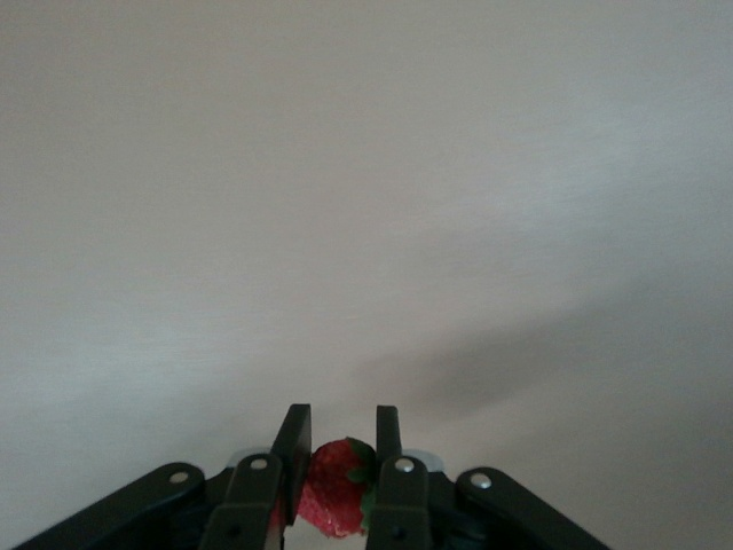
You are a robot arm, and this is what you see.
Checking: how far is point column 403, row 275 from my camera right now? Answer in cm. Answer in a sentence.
Looking through the camera, point column 403, row 275 is about 25.3 cm away.
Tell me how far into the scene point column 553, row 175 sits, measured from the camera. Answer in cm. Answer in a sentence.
In camera coordinates, point column 553, row 175 has a depth of 25.5 cm.
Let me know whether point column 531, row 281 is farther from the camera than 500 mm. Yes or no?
no
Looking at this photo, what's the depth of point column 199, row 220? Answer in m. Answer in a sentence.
Measured from the camera, point column 199, row 220 is 0.255 m away.
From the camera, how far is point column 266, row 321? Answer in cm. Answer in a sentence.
Point column 266, row 321 sits 25.2 cm from the camera.
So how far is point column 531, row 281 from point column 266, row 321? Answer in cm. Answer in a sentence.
distance from point column 531, row 281 to point column 266, row 321 is roughly 15.3 cm
